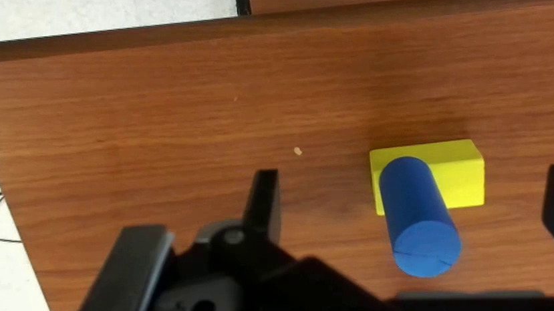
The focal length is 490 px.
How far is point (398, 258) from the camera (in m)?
0.19
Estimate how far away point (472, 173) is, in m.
0.25
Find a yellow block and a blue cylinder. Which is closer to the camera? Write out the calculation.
Yellow block: at (452, 157), depth ≈ 25.8 cm
Blue cylinder: at (422, 229), depth ≈ 18.8 cm
Comparison: 18.8 < 25.8
Closer: blue cylinder
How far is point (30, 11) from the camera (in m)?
1.03
